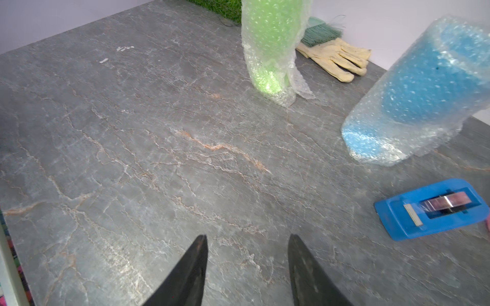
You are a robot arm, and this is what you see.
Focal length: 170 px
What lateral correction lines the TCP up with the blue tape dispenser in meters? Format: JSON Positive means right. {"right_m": 0.251}
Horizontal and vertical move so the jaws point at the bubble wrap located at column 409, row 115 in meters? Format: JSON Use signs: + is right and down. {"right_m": 0.200, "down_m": -0.027}
